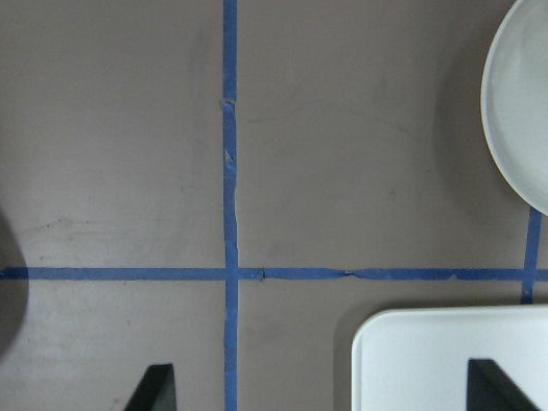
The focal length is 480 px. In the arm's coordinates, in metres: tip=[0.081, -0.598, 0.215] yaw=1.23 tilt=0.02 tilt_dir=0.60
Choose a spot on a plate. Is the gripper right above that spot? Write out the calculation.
Plate: at (547, 81)
Going straight down, the gripper lands at: (293, 242)
Gap right in the image ≈ 0.190 m
Gap up in the image ≈ 0.119 m
Image right, in the arm's axes = (cos(yaw), sin(yaw)) = (cos(1.23), sin(1.23)) = (0.334, 0.942)
Image up, in the arm's axes = (-sin(yaw), cos(yaw)) = (-0.942, 0.334)
Move = gap right · image right + gap up · image up = 0.190 · (0.334, 0.942) + 0.119 · (-0.942, 0.334) = (-0.049, 0.219) m
New position = tip + move = (0.081, -0.598) + (-0.049, 0.219) = (0.032, -0.379) m
Distance to move = √((-0.049)² + 0.219²) = 0.224 m
Lined up (within 0.02 m)? 0.224 ≥ 0.02, so no
